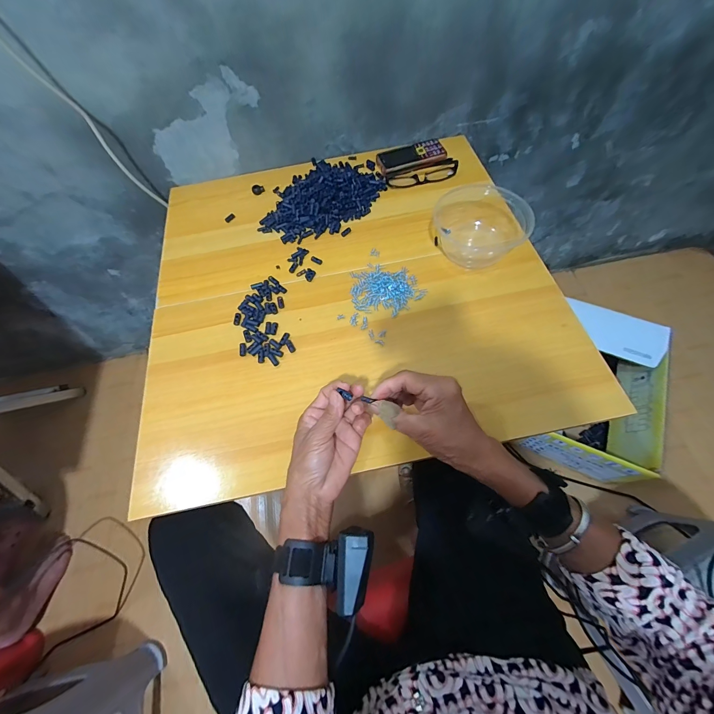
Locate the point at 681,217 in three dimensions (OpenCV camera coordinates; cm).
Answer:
(103.0, -44.2, 99.7)

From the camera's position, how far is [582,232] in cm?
94.8

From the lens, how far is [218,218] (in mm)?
570

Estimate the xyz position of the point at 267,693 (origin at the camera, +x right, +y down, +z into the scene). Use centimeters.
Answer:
(-7.1, 26.8, 25.0)

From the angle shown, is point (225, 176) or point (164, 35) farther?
point (225, 176)

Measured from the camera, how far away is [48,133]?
51.8 cm

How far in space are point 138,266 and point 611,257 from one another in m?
1.441

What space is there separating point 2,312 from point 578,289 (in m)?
1.755

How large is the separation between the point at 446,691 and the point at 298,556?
205mm

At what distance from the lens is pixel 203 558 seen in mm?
404

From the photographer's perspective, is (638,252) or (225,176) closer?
(225,176)

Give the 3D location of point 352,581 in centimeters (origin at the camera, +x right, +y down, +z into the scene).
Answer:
(-0.4, 21.2, 29.6)

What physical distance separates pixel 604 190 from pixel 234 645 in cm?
119.5

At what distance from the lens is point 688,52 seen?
58.3cm

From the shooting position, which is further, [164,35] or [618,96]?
[618,96]

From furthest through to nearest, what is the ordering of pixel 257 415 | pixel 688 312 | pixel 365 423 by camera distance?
pixel 688 312 > pixel 257 415 > pixel 365 423

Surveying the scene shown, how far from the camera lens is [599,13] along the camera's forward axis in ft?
1.705

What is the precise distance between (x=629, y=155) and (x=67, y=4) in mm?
1081

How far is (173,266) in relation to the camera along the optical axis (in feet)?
1.705

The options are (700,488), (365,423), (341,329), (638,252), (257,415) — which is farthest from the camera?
(638,252)

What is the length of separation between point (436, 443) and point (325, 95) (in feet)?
1.994

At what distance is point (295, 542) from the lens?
0.302m

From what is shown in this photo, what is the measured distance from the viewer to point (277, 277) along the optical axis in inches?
19.50
